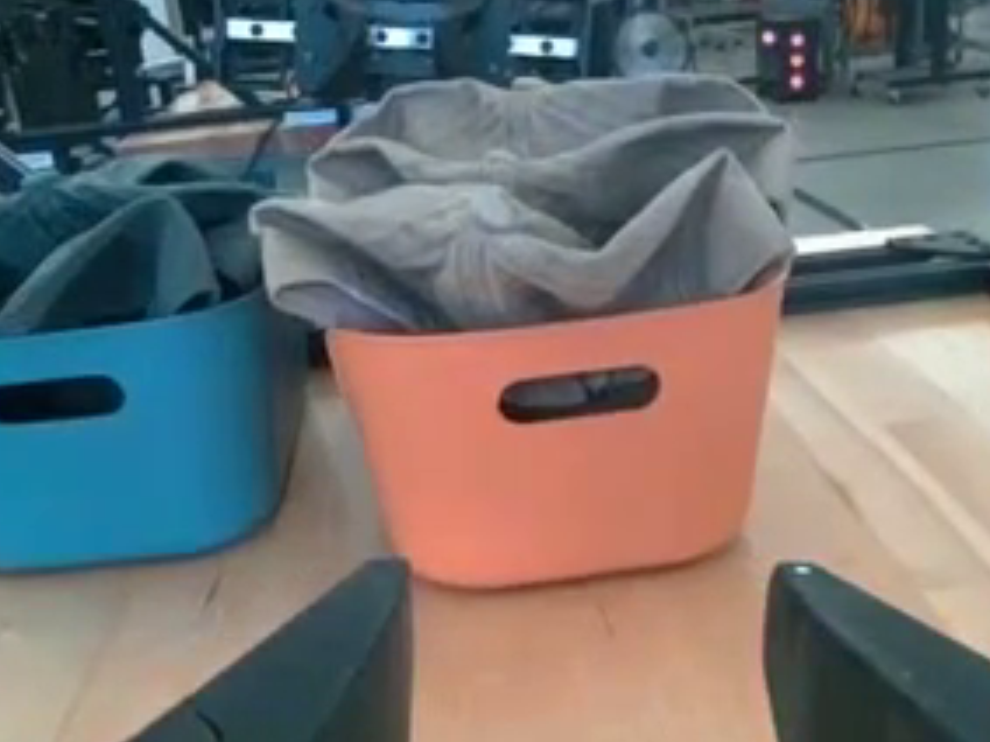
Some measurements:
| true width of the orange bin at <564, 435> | 0.158 metres |
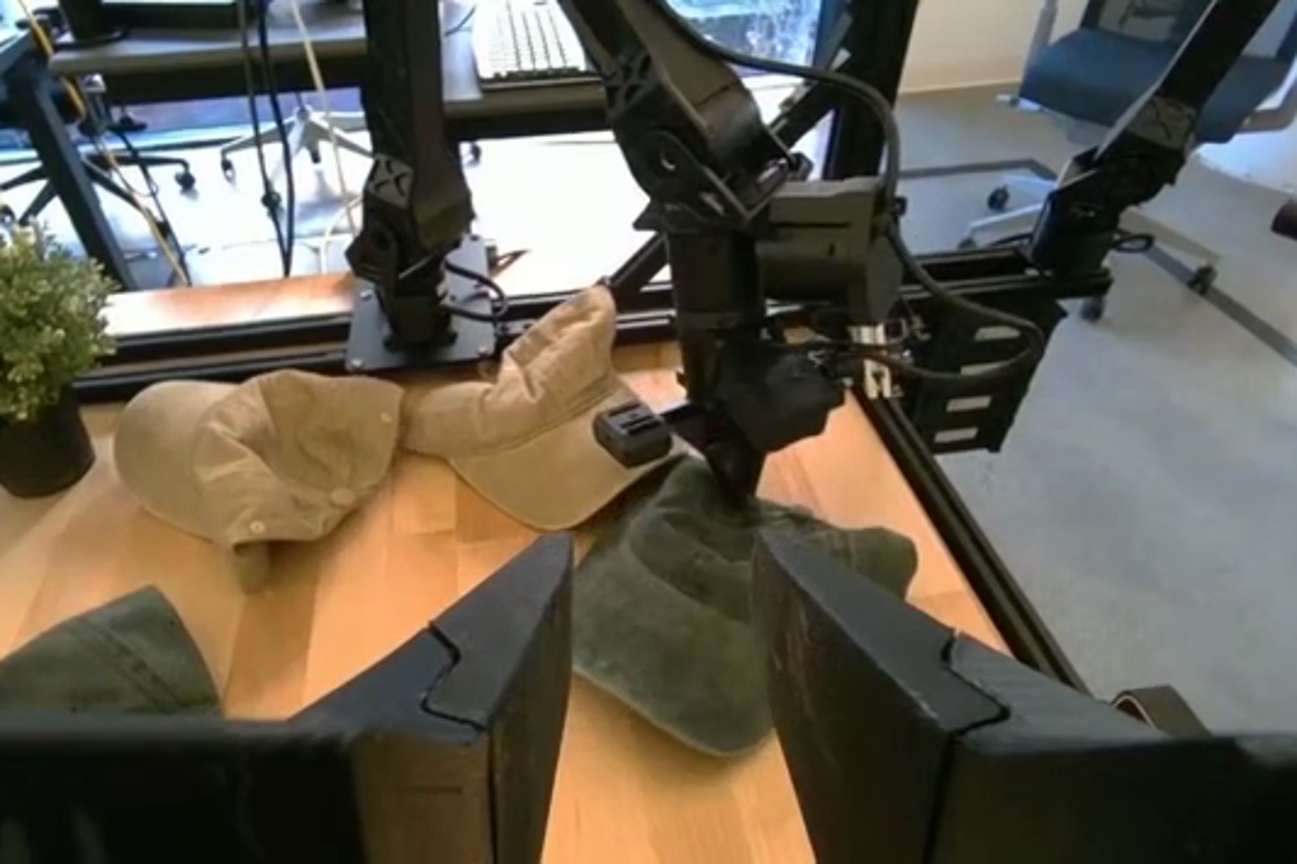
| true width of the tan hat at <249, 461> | 0.150 metres |
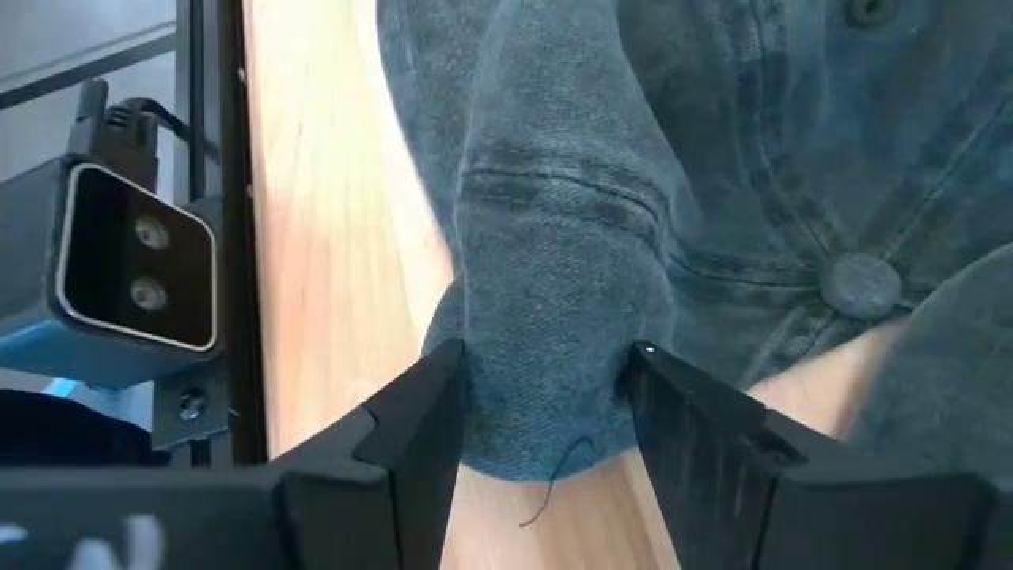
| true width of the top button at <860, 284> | 0.019 metres |
